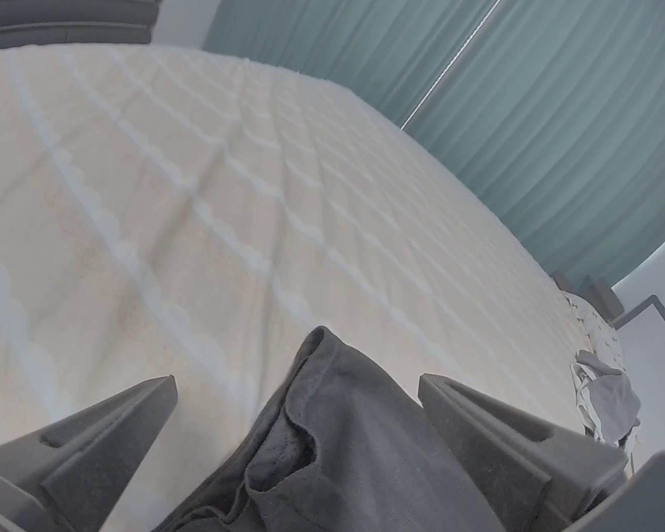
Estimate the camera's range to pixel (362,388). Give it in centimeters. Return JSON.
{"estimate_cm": 15.9}

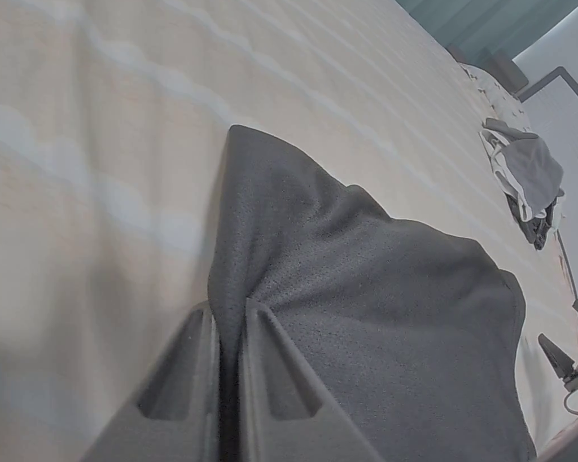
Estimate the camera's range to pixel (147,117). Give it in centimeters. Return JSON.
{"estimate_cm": 11.7}

